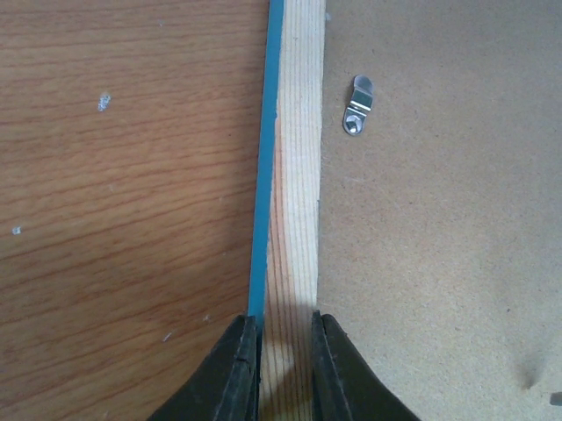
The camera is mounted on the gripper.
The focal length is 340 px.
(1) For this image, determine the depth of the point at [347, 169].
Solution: Its depth is about 0.116 metres.
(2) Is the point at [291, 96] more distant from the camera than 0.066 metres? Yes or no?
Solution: Yes
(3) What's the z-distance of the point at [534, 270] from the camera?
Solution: The depth is 0.132 metres.
